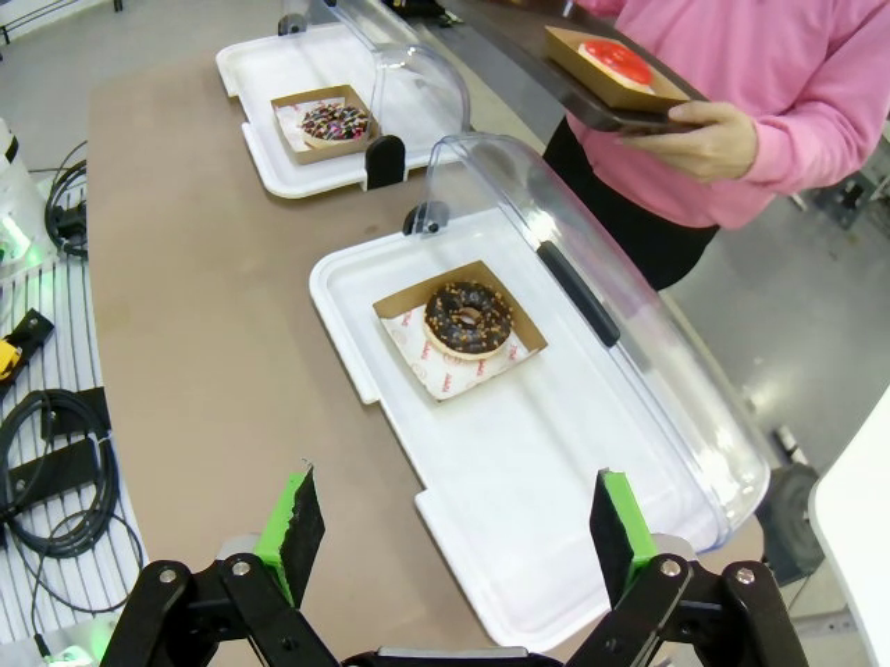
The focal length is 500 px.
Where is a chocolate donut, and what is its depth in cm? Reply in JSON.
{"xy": [467, 318], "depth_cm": 52.6}
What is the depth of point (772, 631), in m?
0.066
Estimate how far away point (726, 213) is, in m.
0.615
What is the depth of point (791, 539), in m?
1.004
